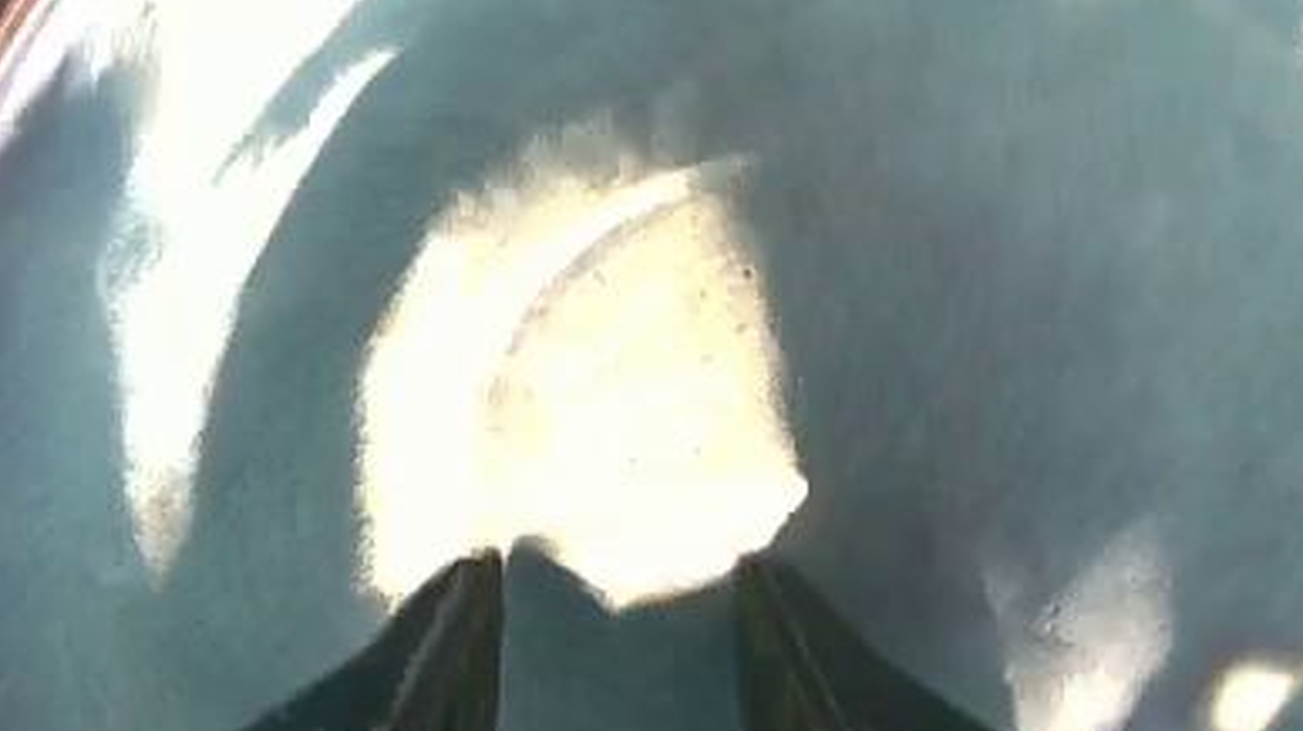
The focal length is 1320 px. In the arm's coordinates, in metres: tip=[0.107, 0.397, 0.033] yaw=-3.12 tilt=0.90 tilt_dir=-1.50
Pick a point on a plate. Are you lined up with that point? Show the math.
Plate: at (998, 109)
Going straight down, the gripper lands at: (621, 584)
Error right in the image ≈ 0.043 m
Error up in the image ≈ 0.054 m
Image right, in the arm's axes = (cos(yaw), sin(yaw)) = (cos(-3.12), sin(-3.12)) = (-1.000, -0.022)
Image up, in the arm's axes = (-sin(yaw), cos(yaw)) = (0.022, -1.000)
Move = error right × image right + error up × image up = 0.043 × (-1.000, -0.022) + 0.054 × (0.022, -1.000) = (-0.042, -0.055) m
Goal = tip + move = (0.107, 0.397) + (-0.042, -0.055) = (0.065, 0.342) m
Length of the move = √((-0.042)² + (-0.055)²) = 0.069 m
Lined up (within 0.02 m)? 0.069 ≥ 0.02, so no
